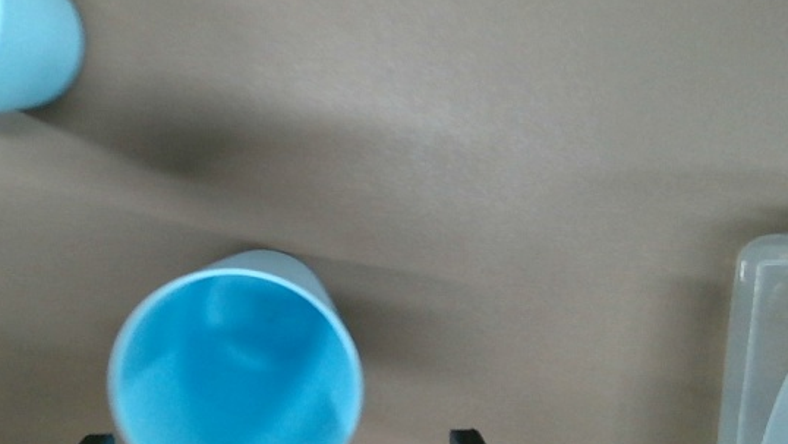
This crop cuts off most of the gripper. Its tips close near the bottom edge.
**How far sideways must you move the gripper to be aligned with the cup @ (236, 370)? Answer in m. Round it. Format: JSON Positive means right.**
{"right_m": -0.03}

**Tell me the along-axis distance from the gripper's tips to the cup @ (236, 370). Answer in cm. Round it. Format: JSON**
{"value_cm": 9}

